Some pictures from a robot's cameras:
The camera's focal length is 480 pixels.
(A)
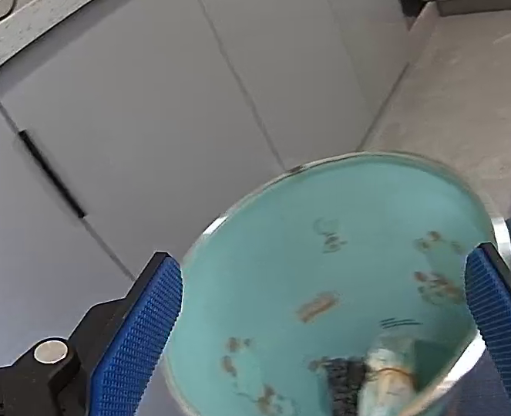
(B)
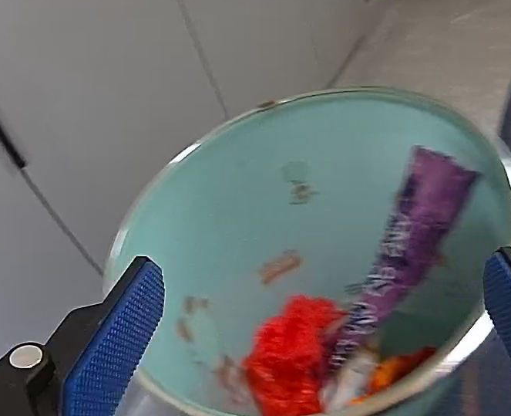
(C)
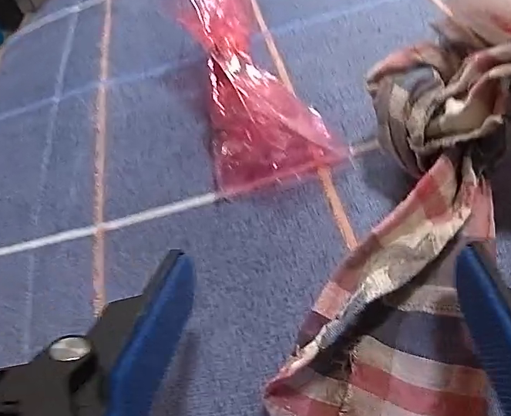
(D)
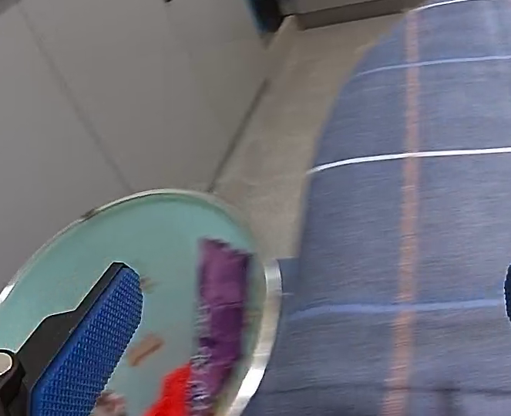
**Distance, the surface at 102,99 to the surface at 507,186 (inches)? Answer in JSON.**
{"result_in": 32.4}

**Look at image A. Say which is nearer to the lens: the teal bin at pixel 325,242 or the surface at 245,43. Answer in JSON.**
{"result": "teal bin at pixel 325,242"}

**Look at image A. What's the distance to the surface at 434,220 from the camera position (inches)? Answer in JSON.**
{"result_in": 13.3}

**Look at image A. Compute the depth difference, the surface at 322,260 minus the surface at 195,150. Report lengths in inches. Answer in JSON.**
{"result_in": -15.9}

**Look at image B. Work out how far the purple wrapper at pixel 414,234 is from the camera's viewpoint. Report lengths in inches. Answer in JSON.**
{"result_in": 10.8}

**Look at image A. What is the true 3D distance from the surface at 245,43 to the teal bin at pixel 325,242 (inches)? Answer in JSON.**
{"result_in": 23.2}

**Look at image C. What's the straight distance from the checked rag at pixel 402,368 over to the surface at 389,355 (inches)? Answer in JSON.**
{"result_in": 0.2}

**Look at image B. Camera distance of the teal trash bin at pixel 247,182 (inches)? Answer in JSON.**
{"result_in": 13.6}

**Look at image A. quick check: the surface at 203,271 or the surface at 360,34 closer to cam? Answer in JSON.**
{"result": "surface at 203,271"}

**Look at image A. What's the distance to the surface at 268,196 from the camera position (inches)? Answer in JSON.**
{"result_in": 14.6}

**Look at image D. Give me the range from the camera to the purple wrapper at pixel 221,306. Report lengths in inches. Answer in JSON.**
{"result_in": 12.2}

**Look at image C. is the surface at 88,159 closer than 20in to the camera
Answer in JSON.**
{"result": true}

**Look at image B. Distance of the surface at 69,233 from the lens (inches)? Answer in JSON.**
{"result_in": 25.9}

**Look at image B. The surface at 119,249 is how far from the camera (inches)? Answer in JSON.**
{"result_in": 10.6}

